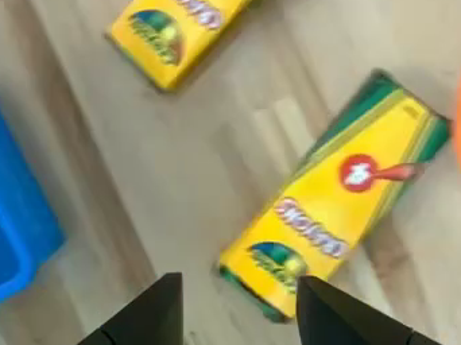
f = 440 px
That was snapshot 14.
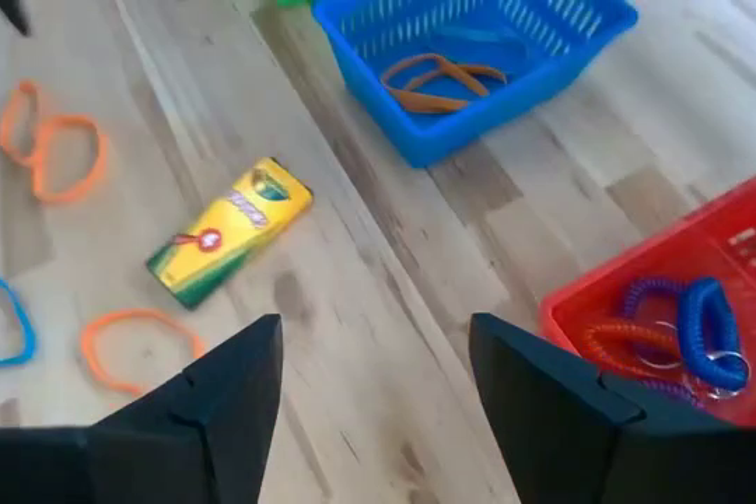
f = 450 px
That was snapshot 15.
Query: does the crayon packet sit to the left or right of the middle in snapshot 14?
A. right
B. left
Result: A.
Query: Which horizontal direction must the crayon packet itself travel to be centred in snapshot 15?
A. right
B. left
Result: A.
